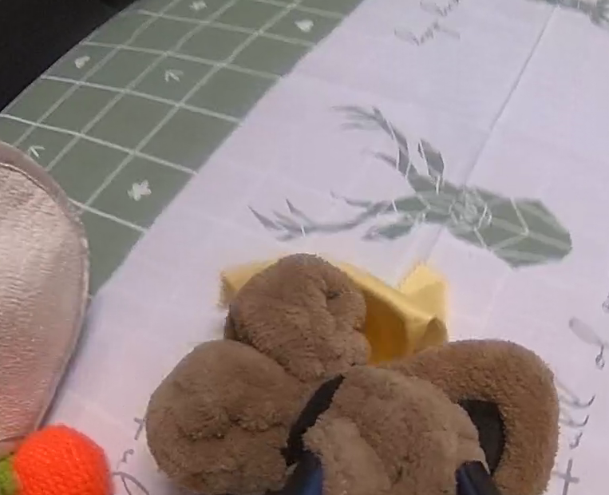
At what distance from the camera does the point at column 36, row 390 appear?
Roughly 231 millimeters.
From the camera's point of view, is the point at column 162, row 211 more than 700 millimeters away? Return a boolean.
false
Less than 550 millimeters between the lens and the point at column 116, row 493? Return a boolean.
true
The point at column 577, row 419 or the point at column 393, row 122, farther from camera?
The point at column 393, row 122 is the farther one.
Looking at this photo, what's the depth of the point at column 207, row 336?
272 millimeters or so.
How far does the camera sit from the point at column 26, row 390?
The camera is 226 millimeters from the point at column 26, row 390.
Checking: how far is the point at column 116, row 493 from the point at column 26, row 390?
About 57 millimeters.
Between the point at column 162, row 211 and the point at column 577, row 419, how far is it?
They're about 235 millimeters apart.
